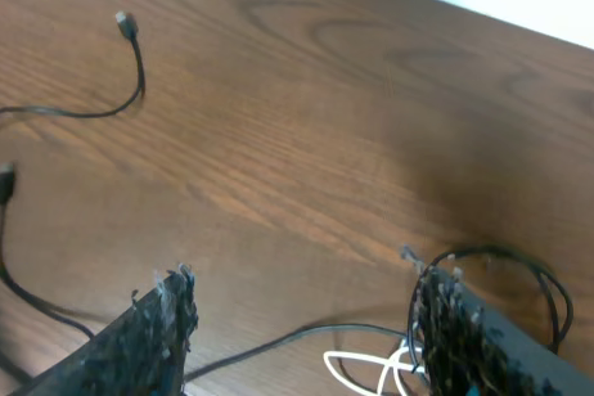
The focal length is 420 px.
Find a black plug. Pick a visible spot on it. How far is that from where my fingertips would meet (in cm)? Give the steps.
Where the fingertips would meet: pixel (296, 315), depth ≈ 9.5 cm
Black plug: pixel (5, 176), depth ≈ 43.2 cm
Forward = object depth − fingertip depth = 43.2 − 9.5 = 33.7 cm
Right of the fingertips ≈ -30.4 cm
Down from the fingertips ≈ -2.0 cm
Total distance = √(forward² + right² + down²) = √(33.7² + (-30.4)² + (-2.0)²) = 45.4 cm
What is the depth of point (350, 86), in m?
0.488
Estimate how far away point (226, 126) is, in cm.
46.3
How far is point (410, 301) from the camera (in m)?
0.404
